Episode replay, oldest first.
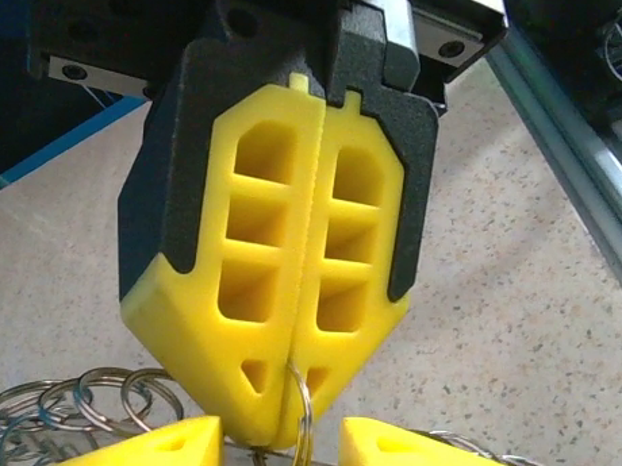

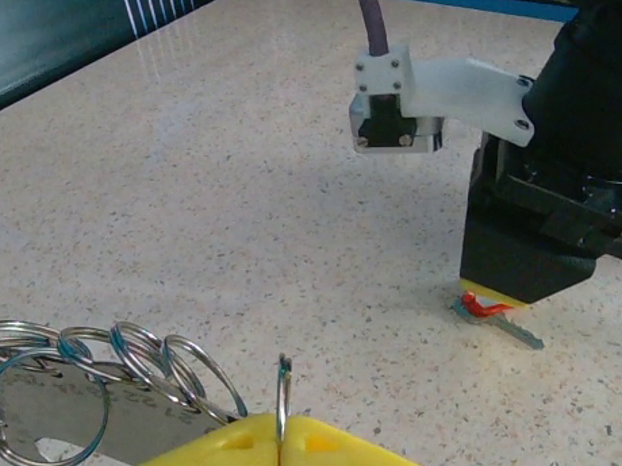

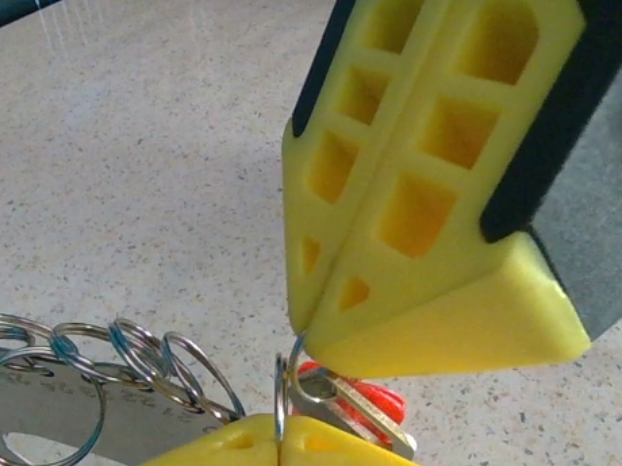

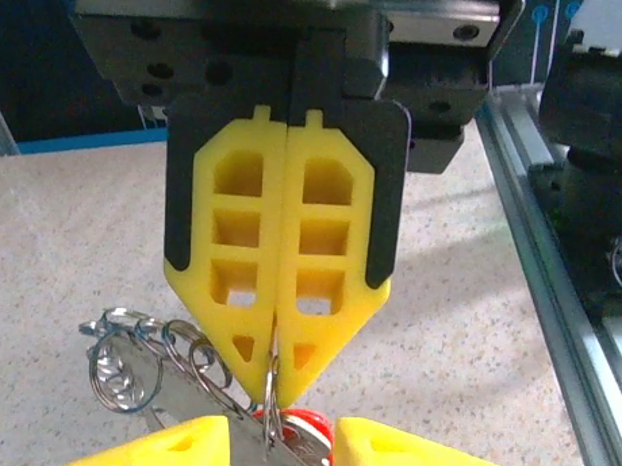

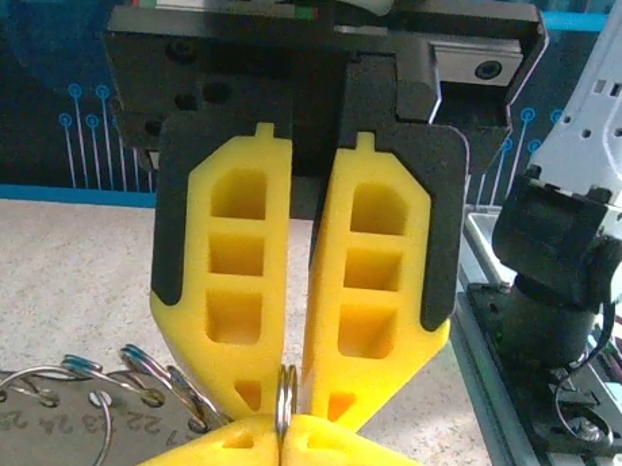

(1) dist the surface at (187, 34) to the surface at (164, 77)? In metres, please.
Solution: 0.013 m
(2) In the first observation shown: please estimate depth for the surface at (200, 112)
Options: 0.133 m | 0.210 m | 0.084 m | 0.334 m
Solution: 0.084 m
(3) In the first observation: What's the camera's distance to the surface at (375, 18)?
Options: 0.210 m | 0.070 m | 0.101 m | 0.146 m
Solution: 0.101 m
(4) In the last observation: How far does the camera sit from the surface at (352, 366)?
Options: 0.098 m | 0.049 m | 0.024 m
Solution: 0.098 m
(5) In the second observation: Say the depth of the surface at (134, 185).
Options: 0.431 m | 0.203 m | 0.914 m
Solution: 0.431 m
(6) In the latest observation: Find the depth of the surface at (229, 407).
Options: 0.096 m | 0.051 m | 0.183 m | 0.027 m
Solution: 0.096 m
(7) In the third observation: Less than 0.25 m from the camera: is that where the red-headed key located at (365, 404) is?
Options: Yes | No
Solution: Yes
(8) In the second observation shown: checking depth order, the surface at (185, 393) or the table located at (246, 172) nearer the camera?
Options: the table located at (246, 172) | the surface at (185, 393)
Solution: the surface at (185, 393)
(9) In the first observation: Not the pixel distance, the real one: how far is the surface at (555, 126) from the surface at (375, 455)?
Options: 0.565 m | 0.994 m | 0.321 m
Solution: 0.321 m
